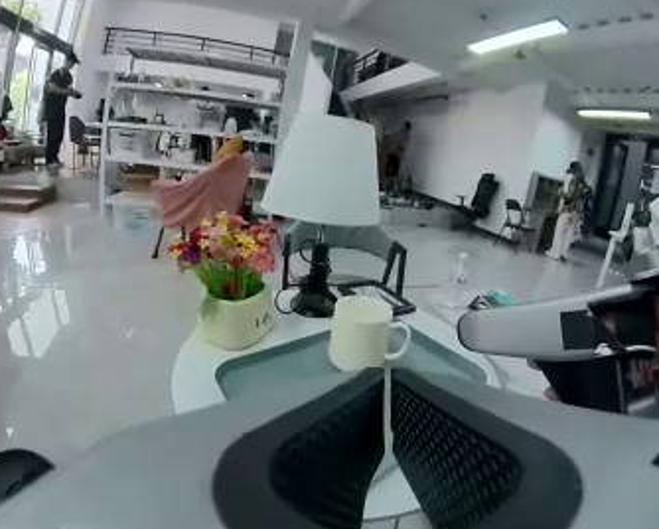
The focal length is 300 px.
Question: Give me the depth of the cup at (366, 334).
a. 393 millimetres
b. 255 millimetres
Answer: a.

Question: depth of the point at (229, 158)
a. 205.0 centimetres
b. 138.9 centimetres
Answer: a.

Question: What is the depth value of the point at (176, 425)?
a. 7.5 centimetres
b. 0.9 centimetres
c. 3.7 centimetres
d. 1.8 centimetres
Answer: a.

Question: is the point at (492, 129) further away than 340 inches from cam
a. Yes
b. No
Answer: b.

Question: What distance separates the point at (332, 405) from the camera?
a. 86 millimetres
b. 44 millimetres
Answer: a.

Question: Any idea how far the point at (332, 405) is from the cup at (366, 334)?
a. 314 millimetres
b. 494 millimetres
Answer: a.

